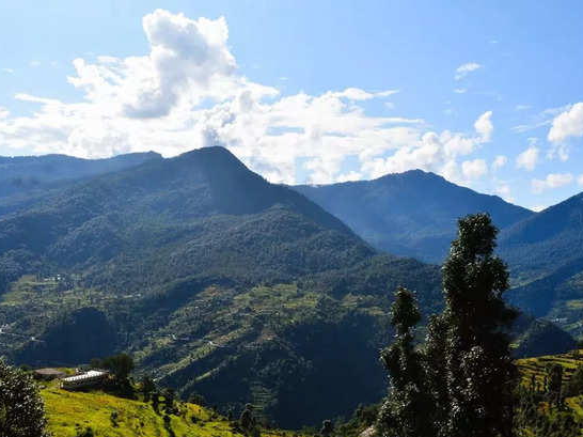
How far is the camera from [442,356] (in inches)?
1205

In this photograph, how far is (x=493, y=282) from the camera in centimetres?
2794

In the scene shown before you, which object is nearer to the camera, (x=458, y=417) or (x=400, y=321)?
(x=458, y=417)

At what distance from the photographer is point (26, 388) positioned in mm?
37366

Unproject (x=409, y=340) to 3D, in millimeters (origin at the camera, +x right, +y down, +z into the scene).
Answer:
(8096, 8348, 32914)

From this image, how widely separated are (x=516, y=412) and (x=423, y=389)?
5.58m

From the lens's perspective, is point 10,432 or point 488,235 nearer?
point 488,235

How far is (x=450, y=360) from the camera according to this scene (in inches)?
1127

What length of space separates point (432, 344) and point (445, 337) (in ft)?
3.50

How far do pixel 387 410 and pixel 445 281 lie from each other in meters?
9.44

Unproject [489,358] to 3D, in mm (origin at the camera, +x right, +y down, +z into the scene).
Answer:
(11107, 7854, 26714)

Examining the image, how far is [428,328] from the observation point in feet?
106

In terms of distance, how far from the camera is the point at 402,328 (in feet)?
113

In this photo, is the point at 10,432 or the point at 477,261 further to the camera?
the point at 10,432

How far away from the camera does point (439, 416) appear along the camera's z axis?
28.4 m

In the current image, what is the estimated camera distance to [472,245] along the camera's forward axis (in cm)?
2919

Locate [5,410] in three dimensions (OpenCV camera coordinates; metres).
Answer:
(-20.39, 13.79, 36.17)

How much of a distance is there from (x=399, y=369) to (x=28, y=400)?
27.1 metres

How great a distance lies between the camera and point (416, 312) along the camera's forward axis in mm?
34781

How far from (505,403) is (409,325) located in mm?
9030

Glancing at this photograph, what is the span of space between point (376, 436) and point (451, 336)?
10809 mm
